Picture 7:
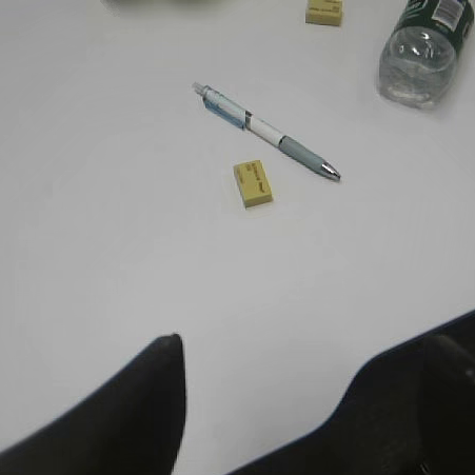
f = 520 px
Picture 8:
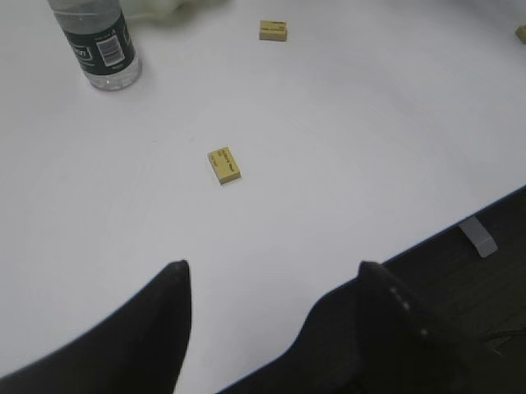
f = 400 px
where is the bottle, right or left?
Left
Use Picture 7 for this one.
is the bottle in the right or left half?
Right
